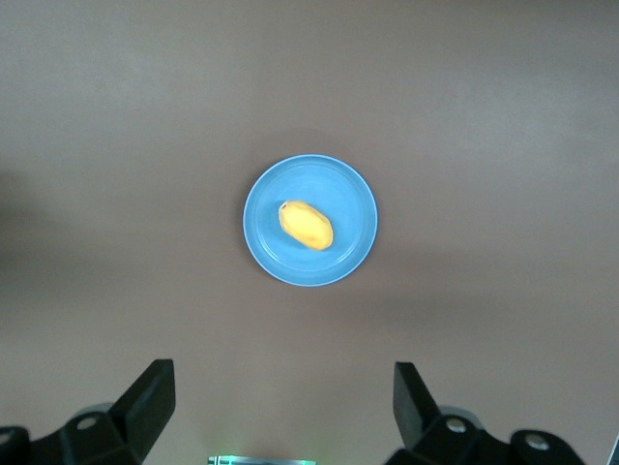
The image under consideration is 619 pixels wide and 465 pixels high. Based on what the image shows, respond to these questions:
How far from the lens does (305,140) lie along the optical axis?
552 millimetres

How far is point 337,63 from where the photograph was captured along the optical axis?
532mm

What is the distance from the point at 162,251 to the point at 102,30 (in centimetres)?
31.6

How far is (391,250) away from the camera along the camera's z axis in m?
0.595

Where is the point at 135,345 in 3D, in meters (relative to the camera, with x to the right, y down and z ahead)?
(-0.286, 0.180, 0.603)

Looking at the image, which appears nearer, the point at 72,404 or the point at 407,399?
the point at 407,399

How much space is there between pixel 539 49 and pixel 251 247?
1.689 ft

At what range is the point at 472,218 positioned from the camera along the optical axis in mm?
593

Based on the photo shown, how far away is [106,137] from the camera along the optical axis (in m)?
0.534

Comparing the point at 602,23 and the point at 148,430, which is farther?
the point at 602,23

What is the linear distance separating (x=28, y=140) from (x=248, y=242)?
13.48 inches

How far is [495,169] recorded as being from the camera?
579 millimetres

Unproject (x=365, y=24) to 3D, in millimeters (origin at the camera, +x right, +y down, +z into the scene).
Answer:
(75, -295, 524)

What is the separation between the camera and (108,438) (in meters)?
0.102

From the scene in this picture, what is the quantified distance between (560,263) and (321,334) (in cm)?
41.4

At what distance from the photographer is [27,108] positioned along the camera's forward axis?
1.702 feet

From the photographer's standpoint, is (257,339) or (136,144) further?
(257,339)

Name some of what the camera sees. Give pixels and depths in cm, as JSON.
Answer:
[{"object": "potato", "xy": [307, 225], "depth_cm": 51.6}]
